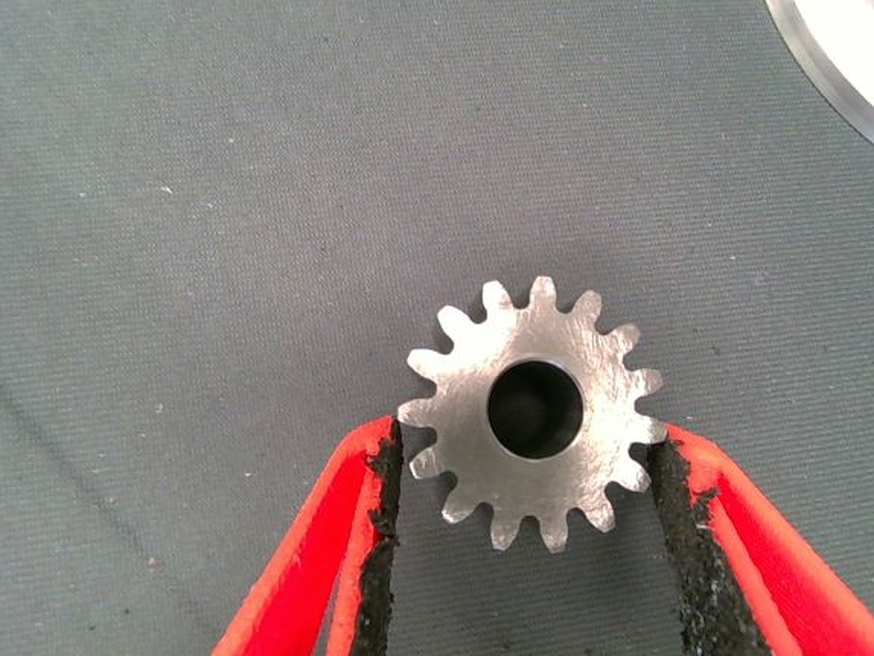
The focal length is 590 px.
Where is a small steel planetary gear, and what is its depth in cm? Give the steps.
Position in the image: (530, 411)
Edges: (413, 474), (624, 368)
Span in the image = √((624 − 413)² + (474 − 368)²) = 236 px
Actual span ≈ 3.8 cm
Depth = focal length × actual span ÷ span in the image = 590 × 3.8 ÷ 236 = 9.5 cm
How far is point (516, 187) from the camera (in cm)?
11.9
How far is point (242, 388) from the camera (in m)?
0.11
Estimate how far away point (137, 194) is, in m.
0.11
